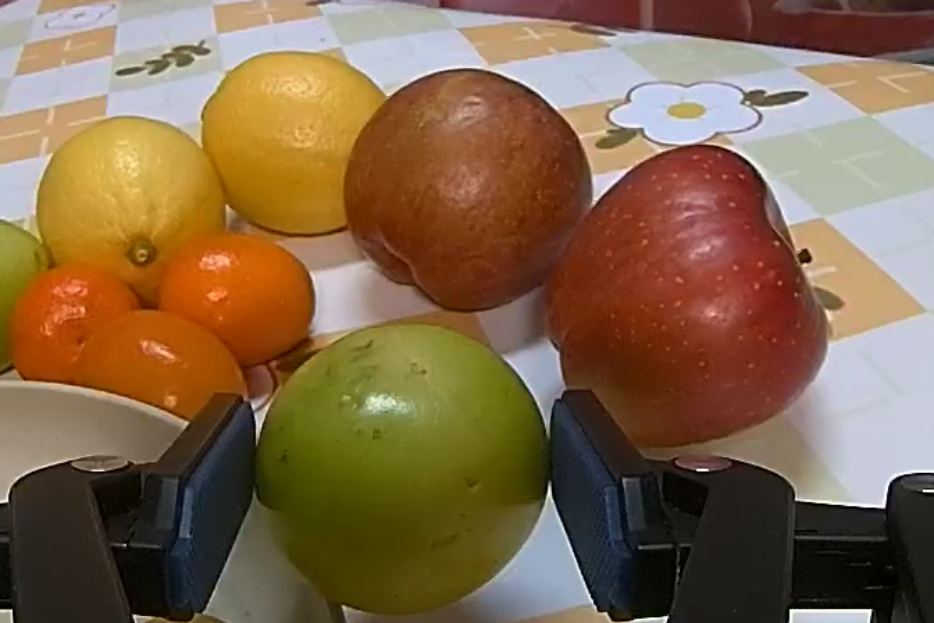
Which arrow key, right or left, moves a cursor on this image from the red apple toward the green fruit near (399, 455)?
Left
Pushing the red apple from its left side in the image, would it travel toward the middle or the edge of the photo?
The edge
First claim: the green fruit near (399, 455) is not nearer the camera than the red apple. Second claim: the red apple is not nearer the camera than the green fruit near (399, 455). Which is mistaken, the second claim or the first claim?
The first claim
